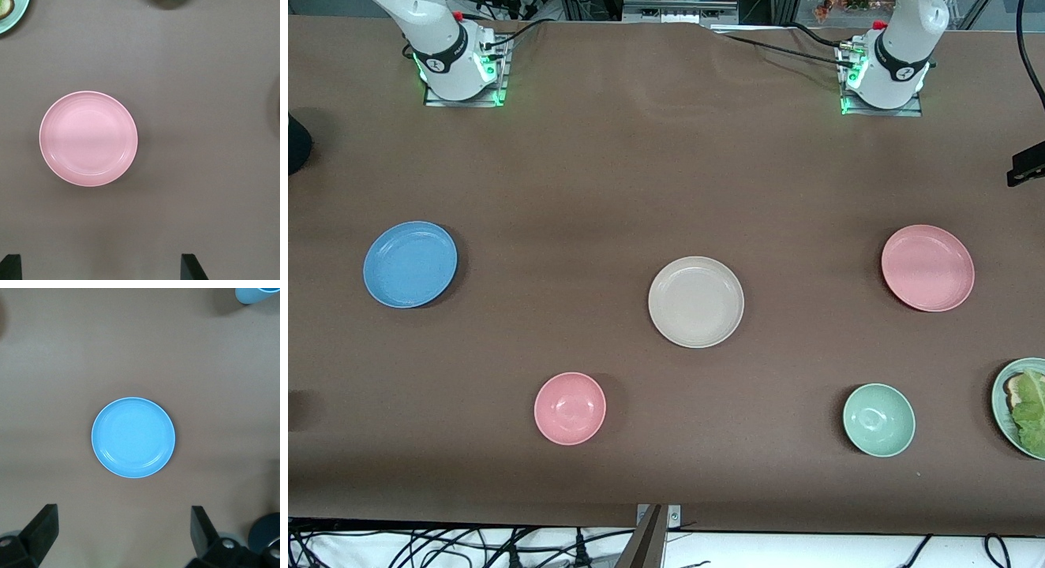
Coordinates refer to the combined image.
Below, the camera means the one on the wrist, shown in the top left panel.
### Describe the move, relative to the hand, that would put the fingertips at the pink plate at column 89, row 138. Give it in millimeters. No need to be exact.
left: 53 millimetres / up: 66 millimetres / forward: 410 millimetres

